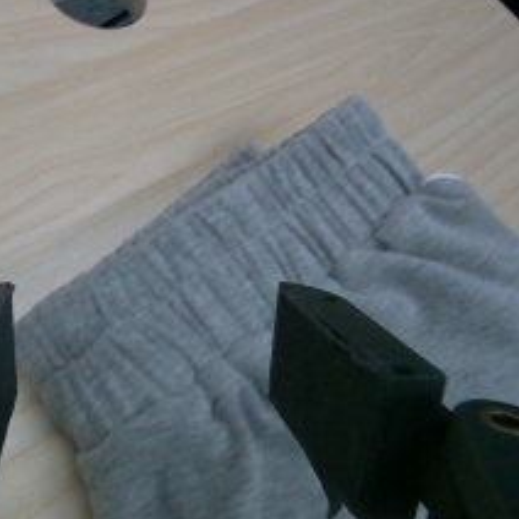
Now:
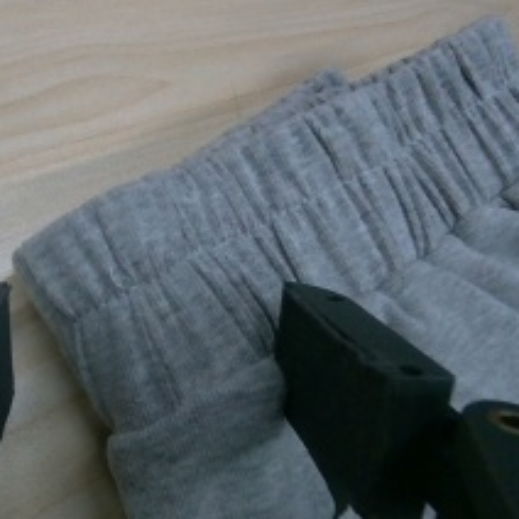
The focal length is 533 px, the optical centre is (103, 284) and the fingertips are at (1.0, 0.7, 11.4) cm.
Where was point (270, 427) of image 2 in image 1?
[210, 440]
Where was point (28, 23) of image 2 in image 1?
[9, 149]
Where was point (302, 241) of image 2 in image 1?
[204, 299]
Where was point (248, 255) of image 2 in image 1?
[163, 316]
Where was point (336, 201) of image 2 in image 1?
[225, 268]
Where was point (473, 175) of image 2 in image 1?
[347, 225]
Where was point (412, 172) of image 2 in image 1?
[292, 233]
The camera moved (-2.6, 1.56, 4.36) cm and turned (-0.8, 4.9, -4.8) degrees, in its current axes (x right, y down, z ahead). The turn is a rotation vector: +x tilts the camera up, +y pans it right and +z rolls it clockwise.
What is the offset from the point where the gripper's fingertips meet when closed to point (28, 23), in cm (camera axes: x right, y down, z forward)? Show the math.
Same point in image 1: (9, 149)
Lens distortion: small
Corrected for the turn = (9, 149) rotated by (0.8, -4.9, 4.8) degrees = (-27, 129)
Parallax in y = 129 - 23 = 106 px
Pixels from centre = 129 - 284 = -155 px
Depth = (focal length * move down - pixels from centre * move ahead) / parallax = (533 * 1.56 - (-155) * 4.36) / 106 = (831.48 - (-675.8)) / 106 = 1507.28 / 106 = 14.2 cm
Right of the camera = (x - centre x) * depth / focal length = (28 - 103) * 14.2 / 533 = -2.0 cm
Down from the camera = (y - centre y) * depth / focal length = (23 - 284) * 14.2 / 533 = -7.0 cm
Offset = (right, down, depth) - fingertips = (-2.0, -7.0, 14.2) - (1.0, 0.7, 11.4) = (-3.0, -7.7, 2.8) cm
Is that point where the fingertips would close? no
